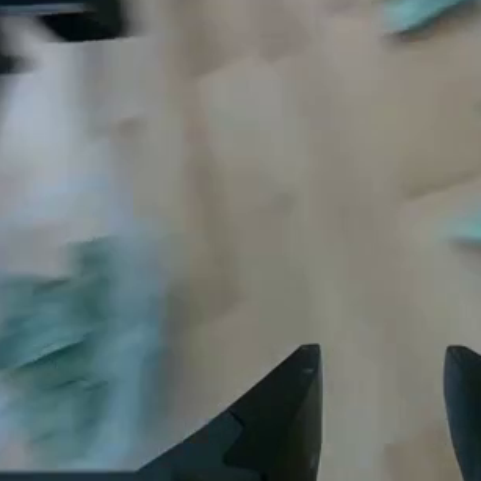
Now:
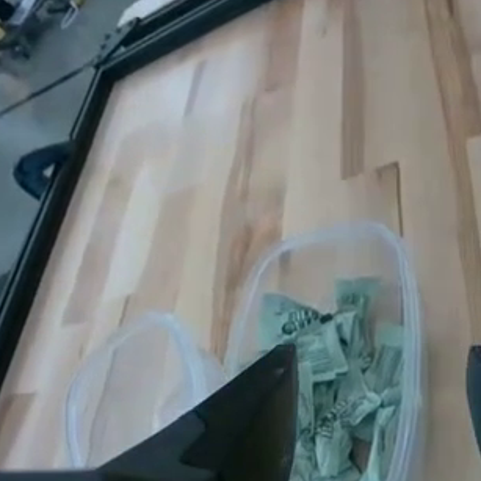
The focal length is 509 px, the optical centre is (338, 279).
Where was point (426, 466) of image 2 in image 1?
[184, 406]
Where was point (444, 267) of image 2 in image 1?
[185, 209]
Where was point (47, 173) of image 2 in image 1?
out of view
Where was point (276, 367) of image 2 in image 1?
on the gripper
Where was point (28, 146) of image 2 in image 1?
out of view
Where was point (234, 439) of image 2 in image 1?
on the gripper
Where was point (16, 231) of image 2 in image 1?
out of view
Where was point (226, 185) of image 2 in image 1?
out of view
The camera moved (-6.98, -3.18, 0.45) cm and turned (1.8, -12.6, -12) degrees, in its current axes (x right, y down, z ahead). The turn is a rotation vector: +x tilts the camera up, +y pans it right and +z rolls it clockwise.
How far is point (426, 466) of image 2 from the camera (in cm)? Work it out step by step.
In image 1: (184, 406)
Lens distortion: small
Without the rotation = (184, 406) rotated by (-1.8, 12.6, 12) degrees = (275, 395)
Parallax in x = 275 - 426 = -151 px
Pixels from centre = 275 - 338 = -63 px
Depth = (focal length * move right - pixels from centre * move ahead) / parallax = (509 * (-6.98) - (-63) * 0.45) / (-151) = (-3552.82 - (-28.35)) / (-151) = -3524.47 / (-151) = 23.3 cm
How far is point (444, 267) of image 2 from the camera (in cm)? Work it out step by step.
In image 1: (185, 209)
Lens distortion: small
Without the rotation = (185, 209) rotated by (-1.8, 12.6, 12) degrees = (316, 210)
Parallax in x = 316 - 444 = -128 px
Pixels from centre = 316 - 338 = -22 px
Depth = (focal length * move right - pixels from centre * move ahead) / parallax = (509 * (-6.98) - (-22) * 0.45) / (-128) = (-3552.82 - (-9.9)) / (-128) = -3542.92 / (-128) = 27.7 cm
